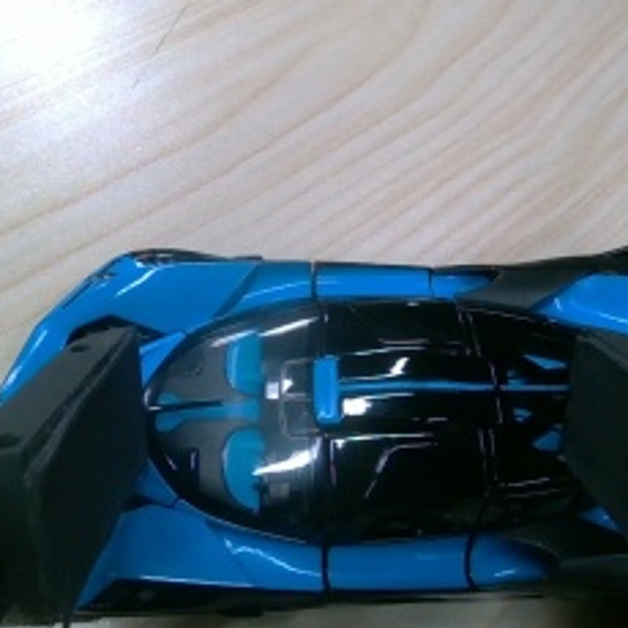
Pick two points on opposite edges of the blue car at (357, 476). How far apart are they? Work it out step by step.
Actual size ≈ 6.0 cm
Opposite edges: (350, 264), (361, 597)
Apparent size = √((361 − 350)² + (597 − 264)²) = 333 px
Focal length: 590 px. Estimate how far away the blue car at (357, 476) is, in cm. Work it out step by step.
Depth = focal length × actual size / apparent size = 590 × 6.0 / 333 = 10.6 cm
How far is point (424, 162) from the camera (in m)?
0.168
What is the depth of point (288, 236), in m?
0.153
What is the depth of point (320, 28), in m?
0.189
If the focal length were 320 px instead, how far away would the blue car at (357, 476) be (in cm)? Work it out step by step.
Depth = focal length × actual size / apparent size = 320 × 6.0 / 333 = 5.8 cm
